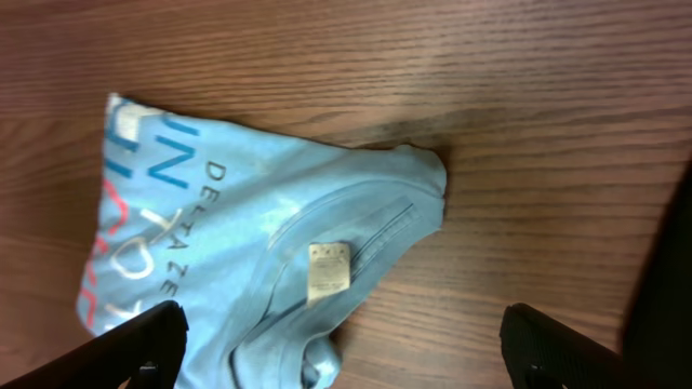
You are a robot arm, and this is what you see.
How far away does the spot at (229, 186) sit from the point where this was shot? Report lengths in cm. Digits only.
24.9
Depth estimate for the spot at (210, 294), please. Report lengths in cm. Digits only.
26.3
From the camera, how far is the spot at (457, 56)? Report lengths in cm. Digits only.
19.6
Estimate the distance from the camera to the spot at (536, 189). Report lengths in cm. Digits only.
20.2
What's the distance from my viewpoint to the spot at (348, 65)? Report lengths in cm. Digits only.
21.6
